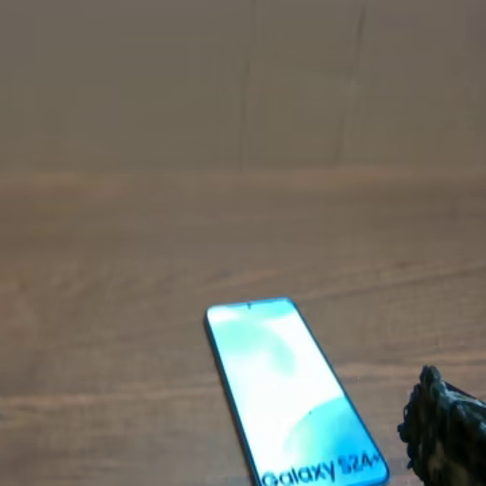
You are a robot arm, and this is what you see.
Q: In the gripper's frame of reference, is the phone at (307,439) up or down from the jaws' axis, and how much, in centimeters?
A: down: 14.3
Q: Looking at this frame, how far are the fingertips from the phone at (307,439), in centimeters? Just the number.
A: 18.9
